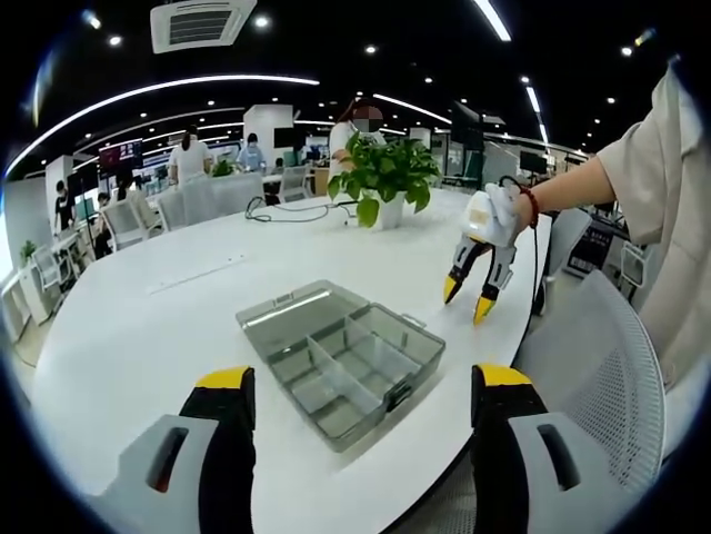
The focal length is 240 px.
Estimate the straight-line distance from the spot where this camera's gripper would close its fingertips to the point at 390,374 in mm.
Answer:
157

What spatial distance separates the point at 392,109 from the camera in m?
4.948

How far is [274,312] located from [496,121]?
20.947ft

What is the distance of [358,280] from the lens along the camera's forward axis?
18.06 inches

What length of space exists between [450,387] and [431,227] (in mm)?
652

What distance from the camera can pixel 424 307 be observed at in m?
0.377

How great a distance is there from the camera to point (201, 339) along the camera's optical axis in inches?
11.09

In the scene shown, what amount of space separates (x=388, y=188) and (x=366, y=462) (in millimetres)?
675

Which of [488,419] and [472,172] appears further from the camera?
[472,172]

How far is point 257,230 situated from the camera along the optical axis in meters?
0.748

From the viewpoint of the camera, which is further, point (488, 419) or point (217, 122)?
point (217, 122)

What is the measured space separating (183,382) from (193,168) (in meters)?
2.398

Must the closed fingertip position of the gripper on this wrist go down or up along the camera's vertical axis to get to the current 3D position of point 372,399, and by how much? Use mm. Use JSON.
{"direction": "down", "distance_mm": 55}

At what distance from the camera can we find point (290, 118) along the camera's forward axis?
4848 millimetres

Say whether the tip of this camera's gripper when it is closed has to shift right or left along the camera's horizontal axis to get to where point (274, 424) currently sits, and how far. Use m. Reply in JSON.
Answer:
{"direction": "left", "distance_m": 0.091}

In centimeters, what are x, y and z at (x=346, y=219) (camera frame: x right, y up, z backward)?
(-5.6, 17.1, -85.7)

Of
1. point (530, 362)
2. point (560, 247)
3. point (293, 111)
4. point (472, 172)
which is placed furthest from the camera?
point (293, 111)

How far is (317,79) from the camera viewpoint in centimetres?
357.2

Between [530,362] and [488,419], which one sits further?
[530,362]

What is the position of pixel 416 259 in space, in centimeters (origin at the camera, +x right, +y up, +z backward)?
(13.1, 1.5, -55.0)

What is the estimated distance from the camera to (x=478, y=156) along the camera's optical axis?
1.785m

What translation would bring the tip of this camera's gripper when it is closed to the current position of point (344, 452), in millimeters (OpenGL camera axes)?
(-19, -114, -51)

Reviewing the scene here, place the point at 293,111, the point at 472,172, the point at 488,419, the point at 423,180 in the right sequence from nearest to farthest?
1. the point at 488,419
2. the point at 423,180
3. the point at 472,172
4. the point at 293,111

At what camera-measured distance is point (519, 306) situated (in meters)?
0.366

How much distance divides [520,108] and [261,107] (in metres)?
6.094

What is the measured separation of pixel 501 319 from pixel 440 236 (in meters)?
0.415

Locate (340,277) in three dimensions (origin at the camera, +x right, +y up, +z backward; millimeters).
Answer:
(-41, -23, -468)
